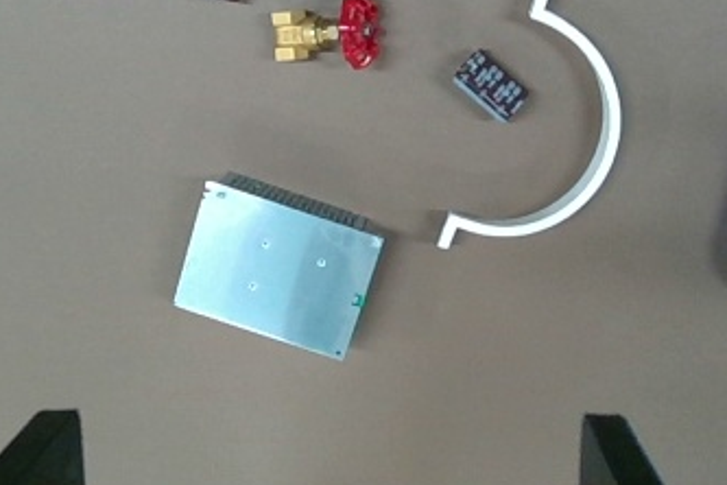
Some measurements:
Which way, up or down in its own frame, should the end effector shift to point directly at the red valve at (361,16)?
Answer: up
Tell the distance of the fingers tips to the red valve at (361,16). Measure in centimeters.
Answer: 42.1 centimeters
